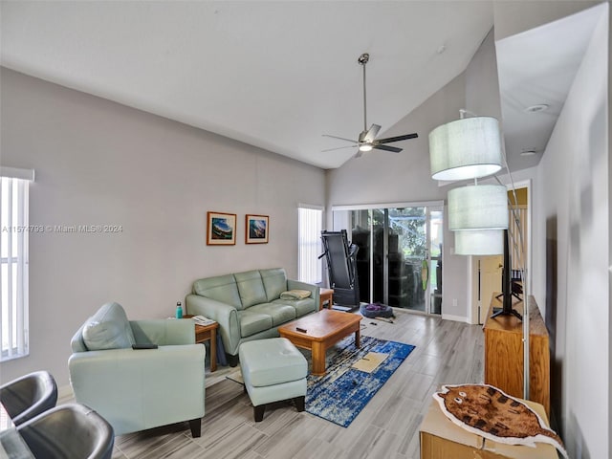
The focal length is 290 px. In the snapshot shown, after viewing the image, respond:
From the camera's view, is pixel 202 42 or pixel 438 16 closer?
pixel 202 42

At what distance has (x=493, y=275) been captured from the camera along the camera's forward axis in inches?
195

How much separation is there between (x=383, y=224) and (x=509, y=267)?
3574 mm

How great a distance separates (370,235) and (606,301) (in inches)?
202

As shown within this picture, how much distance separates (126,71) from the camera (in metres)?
2.68

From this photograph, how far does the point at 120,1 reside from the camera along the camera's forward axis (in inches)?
81.8

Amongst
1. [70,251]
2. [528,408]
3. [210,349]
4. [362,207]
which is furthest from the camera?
[362,207]

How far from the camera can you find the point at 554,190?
235 cm

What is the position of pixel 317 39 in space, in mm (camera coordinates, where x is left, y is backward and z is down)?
(-123, -2982, -1954)

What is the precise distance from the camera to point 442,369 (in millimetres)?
3307

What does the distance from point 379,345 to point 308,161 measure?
3.70 meters

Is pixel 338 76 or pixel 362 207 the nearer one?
pixel 338 76

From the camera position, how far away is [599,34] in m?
1.08

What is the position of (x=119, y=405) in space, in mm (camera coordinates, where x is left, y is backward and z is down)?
(1280, -1984, 1208)

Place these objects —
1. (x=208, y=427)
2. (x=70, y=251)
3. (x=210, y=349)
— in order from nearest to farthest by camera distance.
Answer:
(x=208, y=427) < (x=70, y=251) < (x=210, y=349)

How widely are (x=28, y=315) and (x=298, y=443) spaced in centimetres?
258

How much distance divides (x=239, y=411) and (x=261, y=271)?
8.13 feet

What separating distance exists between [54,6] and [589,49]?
3.14 meters

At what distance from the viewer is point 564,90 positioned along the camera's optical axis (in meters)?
1.59

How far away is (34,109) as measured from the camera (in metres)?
2.61

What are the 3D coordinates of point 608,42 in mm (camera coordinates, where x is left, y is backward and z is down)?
(-1056, -1011, -652)

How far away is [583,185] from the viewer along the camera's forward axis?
4.66 ft

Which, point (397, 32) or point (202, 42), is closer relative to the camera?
point (202, 42)
